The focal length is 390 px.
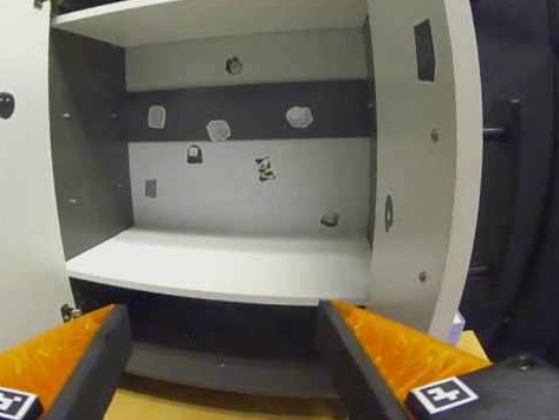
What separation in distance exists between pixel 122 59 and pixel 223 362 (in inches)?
30.14

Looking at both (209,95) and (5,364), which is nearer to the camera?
(5,364)

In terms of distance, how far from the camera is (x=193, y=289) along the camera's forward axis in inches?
22.39

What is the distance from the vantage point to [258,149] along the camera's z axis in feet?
2.56

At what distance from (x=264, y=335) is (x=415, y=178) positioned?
600mm

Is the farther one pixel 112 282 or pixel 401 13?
pixel 112 282

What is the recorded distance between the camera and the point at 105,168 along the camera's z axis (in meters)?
0.73

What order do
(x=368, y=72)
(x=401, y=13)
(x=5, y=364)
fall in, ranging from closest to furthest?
(x=5, y=364) → (x=401, y=13) → (x=368, y=72)

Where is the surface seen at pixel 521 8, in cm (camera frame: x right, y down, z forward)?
(61.3, -48.3, 64.4)

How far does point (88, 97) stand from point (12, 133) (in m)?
0.22

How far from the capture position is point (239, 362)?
2.211 ft

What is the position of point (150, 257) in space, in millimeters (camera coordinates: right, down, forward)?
(-239, 109, 687)

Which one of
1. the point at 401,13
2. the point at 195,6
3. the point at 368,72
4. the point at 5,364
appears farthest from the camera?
the point at 368,72

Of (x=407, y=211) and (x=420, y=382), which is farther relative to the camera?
(x=407, y=211)

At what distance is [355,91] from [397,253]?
506 millimetres

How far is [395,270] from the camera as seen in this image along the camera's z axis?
1.082 feet

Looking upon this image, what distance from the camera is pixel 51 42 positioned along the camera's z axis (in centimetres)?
49.8

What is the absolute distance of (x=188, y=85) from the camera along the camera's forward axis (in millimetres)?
754

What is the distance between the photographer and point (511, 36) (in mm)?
670

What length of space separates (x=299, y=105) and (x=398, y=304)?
55.4cm

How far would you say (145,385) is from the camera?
718mm

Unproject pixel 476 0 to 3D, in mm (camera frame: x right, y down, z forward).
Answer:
(484, -499, 656)

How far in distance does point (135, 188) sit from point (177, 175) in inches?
4.61
